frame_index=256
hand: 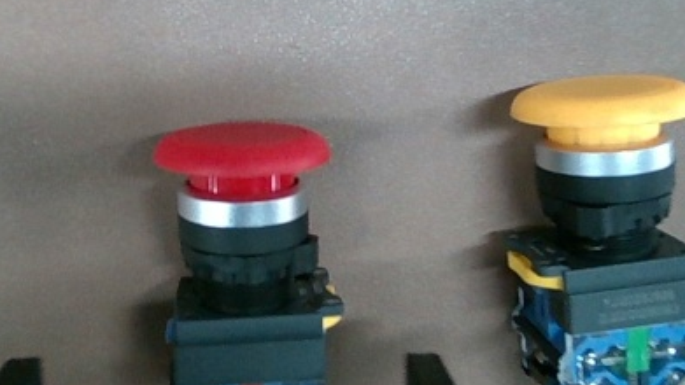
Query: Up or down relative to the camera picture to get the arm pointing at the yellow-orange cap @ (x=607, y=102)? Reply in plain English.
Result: Should be up.
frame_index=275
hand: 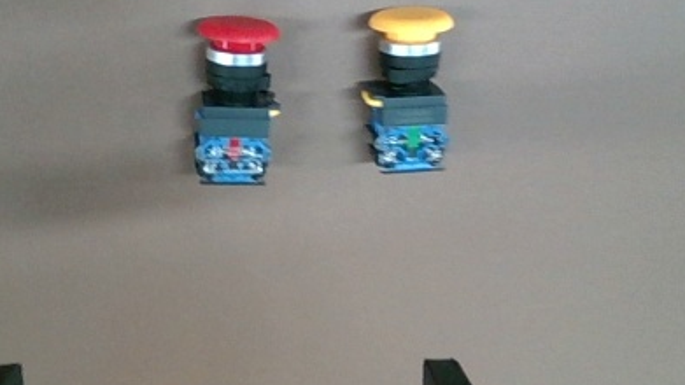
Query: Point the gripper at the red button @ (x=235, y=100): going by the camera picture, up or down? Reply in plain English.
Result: That's a move up.
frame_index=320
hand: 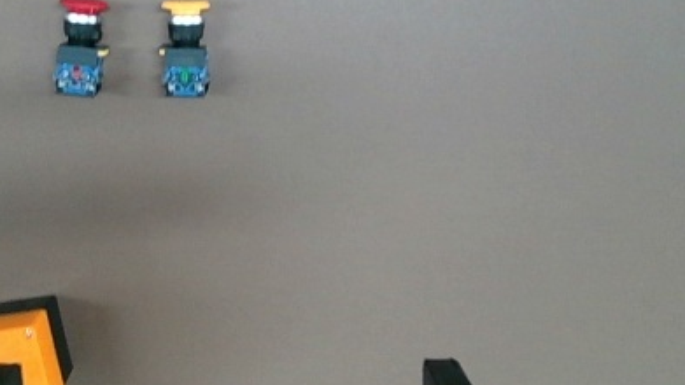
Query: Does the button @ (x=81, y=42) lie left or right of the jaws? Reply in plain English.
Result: The answer is left.
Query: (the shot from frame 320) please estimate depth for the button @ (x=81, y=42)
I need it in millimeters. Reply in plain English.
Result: Maybe 548 mm.
